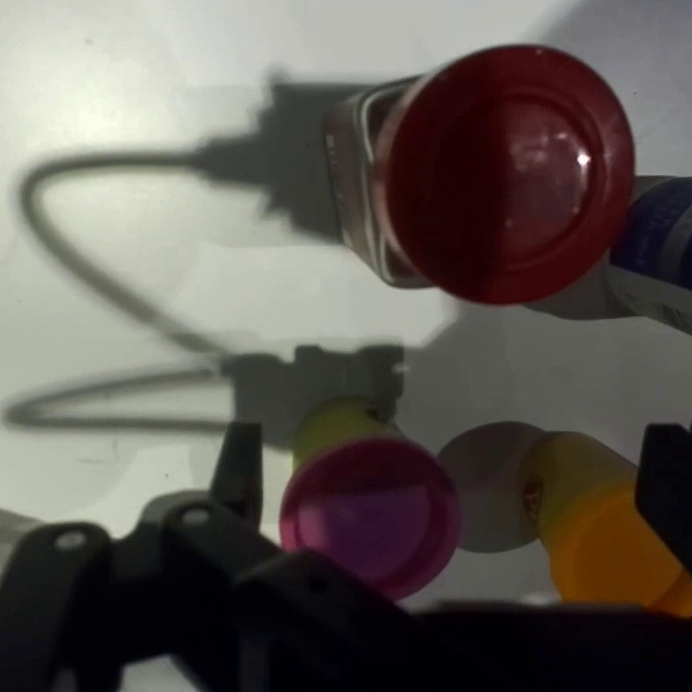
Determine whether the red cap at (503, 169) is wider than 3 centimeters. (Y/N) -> Y
